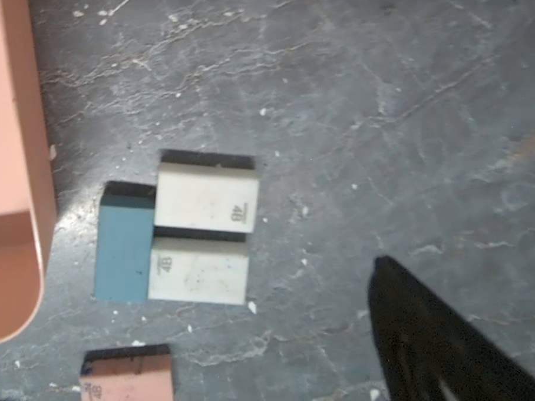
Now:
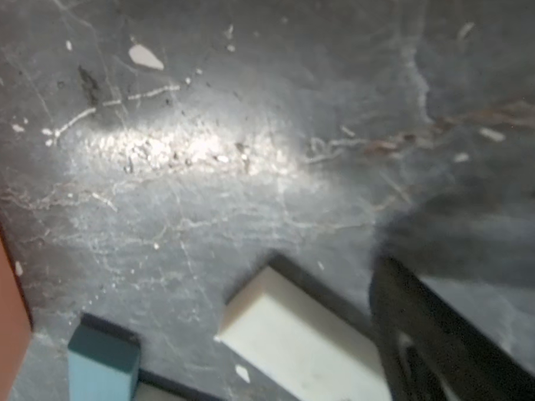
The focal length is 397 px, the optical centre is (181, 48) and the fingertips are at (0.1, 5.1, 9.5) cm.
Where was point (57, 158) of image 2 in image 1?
[108, 34]
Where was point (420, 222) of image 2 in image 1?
[335, 36]
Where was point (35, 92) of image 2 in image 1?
out of view
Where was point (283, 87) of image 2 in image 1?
out of view
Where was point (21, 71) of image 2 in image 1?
out of view
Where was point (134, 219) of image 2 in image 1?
[164, 74]
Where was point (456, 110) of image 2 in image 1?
out of view
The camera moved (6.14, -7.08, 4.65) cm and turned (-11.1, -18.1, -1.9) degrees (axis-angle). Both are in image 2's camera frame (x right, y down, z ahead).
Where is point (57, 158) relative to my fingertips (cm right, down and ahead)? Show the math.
Match in image 1: (108, 34)
Lens distortion: small
Corrected for the turn = (108, 34) rotated by (11.1, 18.1, 1.9) degrees = (237, -45)
Shift in y = -45 - 158 = -203 px
Pixels from centre = -45 - 48 = -93 px
Depth = (focal length × move down - pixels from centre × move ahead) / shift = (397 × (-7.08) - (-93) × 4.65) / (-203) = (-2810.76 - (-432.45)) / (-203) = -2378.31 / (-203) = 11.7 cm
Right of the camera ≈ -3.6 cm
Down from the camera ≈ 3.0 cm
Offset = (right, down, depth) - fingertips = (-3.6, 3.0, 11.7) - (0.1, 5.1, 9.5) = (-3.7, -2.1, 2.2) cm
Between the fingers? no
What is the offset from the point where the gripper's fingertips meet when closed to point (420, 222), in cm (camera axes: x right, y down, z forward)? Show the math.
Match in image 1: (335, 36)
Lens distortion: small
Corrected for the turn = (335, 36) rotated by (11.1, 18.1, 1.9) degrees = (515, -45)
Shift in y = -45 - 222 = -267 px
Pixels from centre = -45 - 48 = -93 px
Depth = (focal length × move down - pixels from centre × move ahead) / shift = (397 × (-7.08) - (-93) × 4.65) / (-267) = (-2810.76 - (-432.45)) / (-267) = -2378.31 / (-267) = 8.9 cm
Right of the camera ≈ 5.4 cm
Down from the camera ≈ 3.7 cm
Offset = (right, down, depth) - fingertips = (5.4, 3.7, 8.9) - (0.1, 5.1, 9.5) = (5.3, -1.4, -0.6) cm
Between the fingers? no
